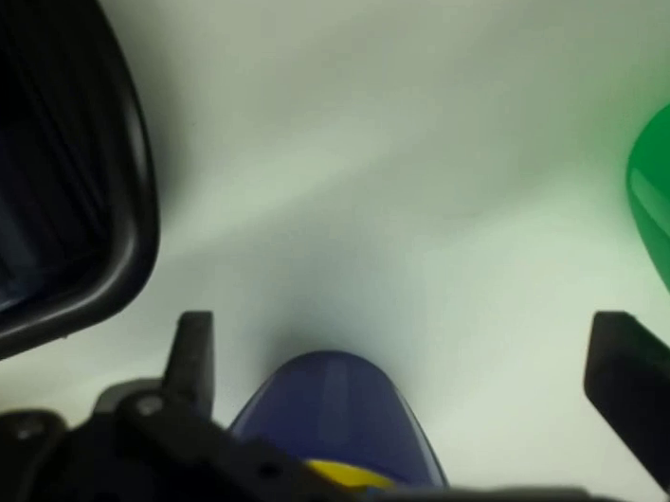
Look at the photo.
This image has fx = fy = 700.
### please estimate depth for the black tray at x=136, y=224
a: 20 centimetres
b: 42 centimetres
a

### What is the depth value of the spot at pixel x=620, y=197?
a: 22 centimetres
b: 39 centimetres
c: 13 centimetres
a

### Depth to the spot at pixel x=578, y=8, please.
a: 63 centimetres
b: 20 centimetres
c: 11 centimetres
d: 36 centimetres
b

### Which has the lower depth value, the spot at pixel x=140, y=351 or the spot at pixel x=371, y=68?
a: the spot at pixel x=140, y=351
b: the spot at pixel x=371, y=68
b

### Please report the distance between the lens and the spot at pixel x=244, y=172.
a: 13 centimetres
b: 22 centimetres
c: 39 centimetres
b

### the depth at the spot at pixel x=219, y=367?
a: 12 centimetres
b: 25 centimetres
b

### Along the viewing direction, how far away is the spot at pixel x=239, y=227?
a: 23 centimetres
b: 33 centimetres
a

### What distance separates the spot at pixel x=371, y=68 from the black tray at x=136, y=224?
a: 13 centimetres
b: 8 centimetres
b

